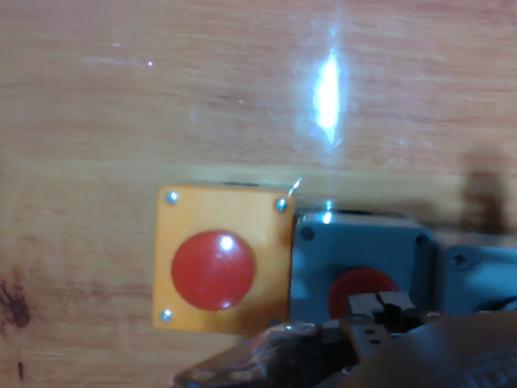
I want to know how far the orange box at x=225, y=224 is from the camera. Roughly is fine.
Its depth is about 10 in.
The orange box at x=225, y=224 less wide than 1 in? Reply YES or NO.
NO
